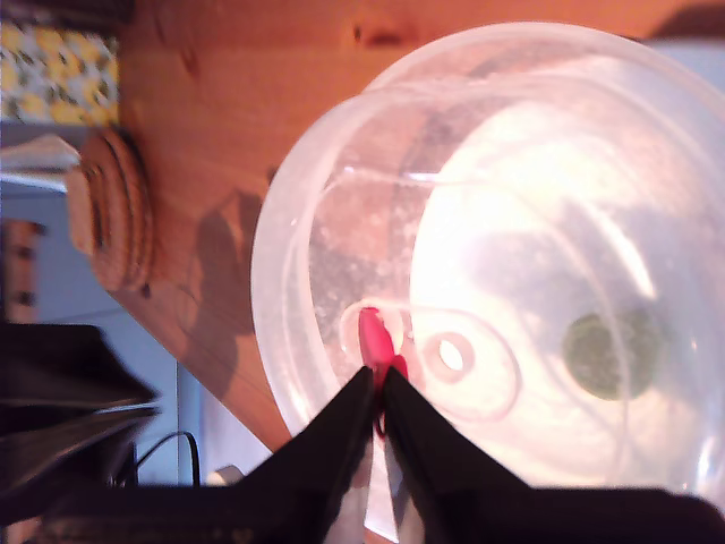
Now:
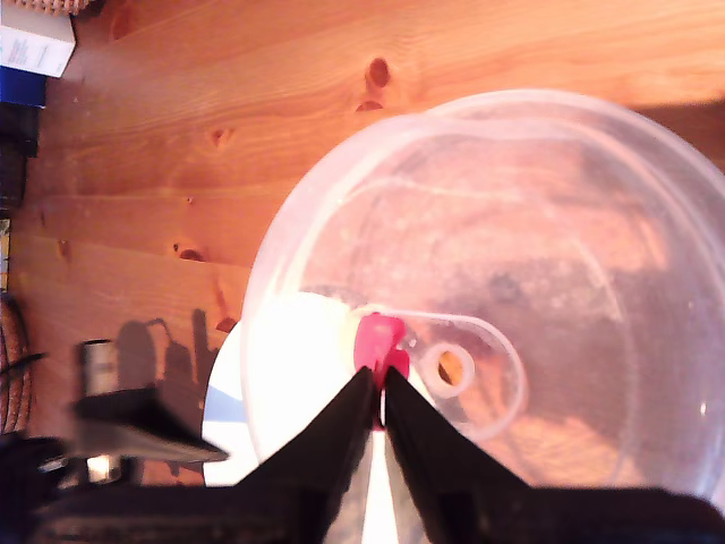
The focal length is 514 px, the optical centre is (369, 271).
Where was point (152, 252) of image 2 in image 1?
[319, 46]
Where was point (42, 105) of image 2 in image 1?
out of view
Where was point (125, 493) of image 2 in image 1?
on the gripper
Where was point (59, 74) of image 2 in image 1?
out of view
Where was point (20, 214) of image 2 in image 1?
[131, 30]
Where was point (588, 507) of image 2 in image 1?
on the gripper
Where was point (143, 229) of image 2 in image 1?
[305, 16]
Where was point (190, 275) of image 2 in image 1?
[383, 70]
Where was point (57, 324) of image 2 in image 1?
[184, 157]
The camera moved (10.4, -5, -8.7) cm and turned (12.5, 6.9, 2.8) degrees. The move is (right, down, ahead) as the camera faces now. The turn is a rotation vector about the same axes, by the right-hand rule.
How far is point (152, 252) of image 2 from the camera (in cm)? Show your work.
Same point in image 1: (319, 46)
Lens distortion: small
Corrected for the turn = (319, 46) rotated by (-12.5, -6.9, -2.8) degrees = (253, 171)
Parallax in x = 253 − 152 = 101 px
Pixels from centre = 253 − 369 = -116 px
Depth = (focal length × move right − pixels from centre × move ahead) / parallax = (514 × 10.4 − (-116) × (-8.7)) / 101 = (5345.6 − 1009.2) / 101 = 4336.4 / 101 = 42.9 cm
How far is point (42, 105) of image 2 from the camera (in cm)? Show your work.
Same point in image 1: out of view, so can't triangulate
Estimated depth ≈ 58.9 cm
